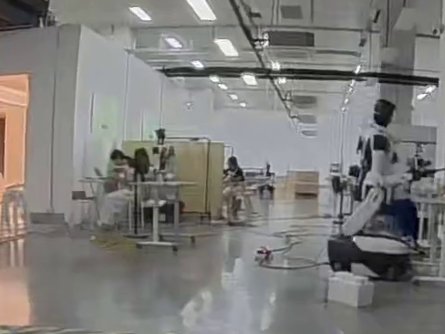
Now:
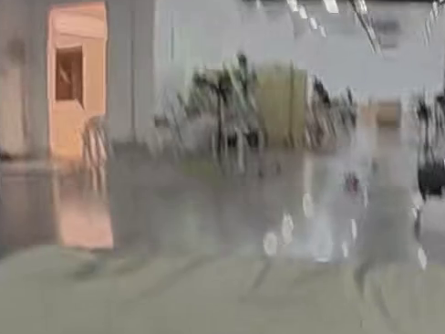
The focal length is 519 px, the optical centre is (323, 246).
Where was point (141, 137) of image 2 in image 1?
[59, 209]
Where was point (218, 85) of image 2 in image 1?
[135, 159]
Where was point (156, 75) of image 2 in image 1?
[75, 146]
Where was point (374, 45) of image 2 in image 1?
[292, 118]
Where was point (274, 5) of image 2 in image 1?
[196, 79]
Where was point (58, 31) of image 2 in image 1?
out of view
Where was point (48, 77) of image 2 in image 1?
out of view
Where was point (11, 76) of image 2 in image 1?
out of view
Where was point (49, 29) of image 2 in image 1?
out of view
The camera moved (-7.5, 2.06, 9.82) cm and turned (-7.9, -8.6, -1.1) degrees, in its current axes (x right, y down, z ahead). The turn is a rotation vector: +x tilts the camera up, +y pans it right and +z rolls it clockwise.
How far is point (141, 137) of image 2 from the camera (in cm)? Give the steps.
Same point in image 1: (59, 209)
Lens distortion: too large to triangulate
Estimated depth: about 679.2 cm
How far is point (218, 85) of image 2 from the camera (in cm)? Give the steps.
Same point in image 1: (135, 159)
Lens distortion: too large to triangulate
Estimated depth: about 655.3 cm
